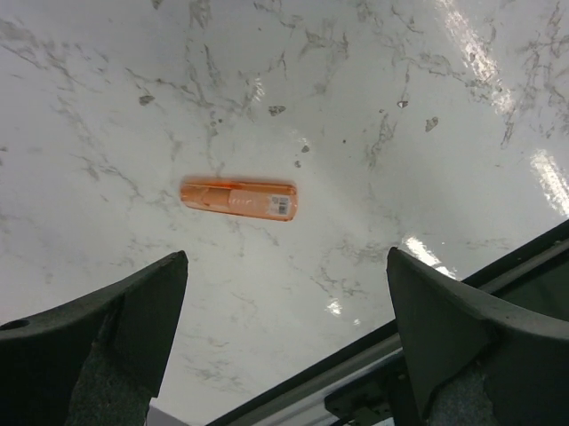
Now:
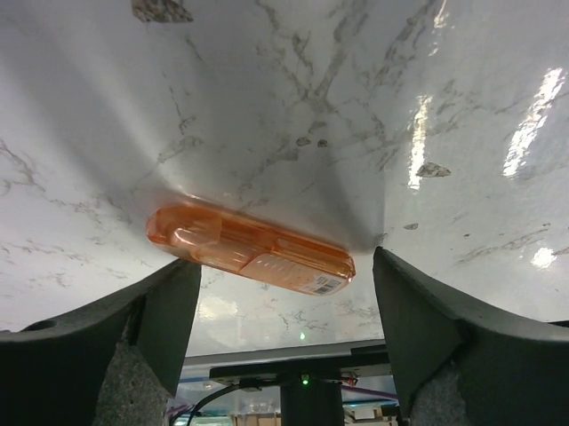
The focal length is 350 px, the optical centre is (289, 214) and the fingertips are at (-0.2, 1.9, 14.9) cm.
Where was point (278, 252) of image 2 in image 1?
[241, 187]
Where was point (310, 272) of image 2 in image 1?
[264, 195]
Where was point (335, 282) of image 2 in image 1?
[284, 199]
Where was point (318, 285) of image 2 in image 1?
[276, 205]
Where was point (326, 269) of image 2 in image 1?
[274, 191]
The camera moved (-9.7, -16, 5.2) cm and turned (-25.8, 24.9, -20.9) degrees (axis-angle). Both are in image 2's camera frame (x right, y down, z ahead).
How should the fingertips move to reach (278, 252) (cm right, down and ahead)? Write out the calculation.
Same point in image 1: (241, 187)
Lens distortion: small
Corrected for the turn = (241, 187) rotated by (25.8, -24.9, 20.9) degrees = (94, -70)
Disparity in y = -70 - 252 = -322 px
Pixels from centre = -70 - 214 = -284 px
Depth = (focal length · move down - pixels from centre · move ahead) / disparity = (350 · (-16) - (-284) · 5.2) / (-322) = (-5600 - (-1476.8)) / (-322) = -4123.2 / (-322) = 12.8 cm
Right of the camera = (x - centre x) · depth / focal length = (278 - 289) · 12.8 / 350 = -0.4 cm
Down from the camera = (y - centre y) · depth / focal length = (252 - 214) · 12.8 / 350 = 1.4 cm
Offset = (right, down, depth) - fingertips = (-0.4, 1.4, 12.8) - (-0.2, 1.9, 14.9) = (-0.2, -0.5, -2.1) cm
If I closed now, would that point be between the fingertips? no
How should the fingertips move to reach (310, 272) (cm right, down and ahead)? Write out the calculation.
Same point in image 1: (264, 195)
Lens distortion: small
Corrected for the turn = (264, 195) rotated by (25.8, -24.9, 20.9) degrees = (125, -39)
Disparity in y = -39 - 272 = -311 px
Pixels from centre = -39 - 214 = -253 px
Depth = (focal length · move down - pixels from centre · move ahead) / disparity = (350 · (-16) - (-253) · 5.2) / (-311) = (-5600 - (-1315.6)) / (-311) = -4284.4 / (-311) = 13.8 cm
Right of the camera = (x - centre x) · depth / focal length = (310 - 289) · 13.8 / 350 = 0.8 cm
Down from the camera = (y - centre y) · depth / focal length = (272 - 214) · 13.8 / 350 = 2.3 cm
Offset = (right, down, depth) - fingertips = (0.8, 2.3, 13.8) - (-0.2, 1.9, 14.9) = (1.0, 0.4, -1.1) cm
If I closed now, would that point be between the fingertips? yes
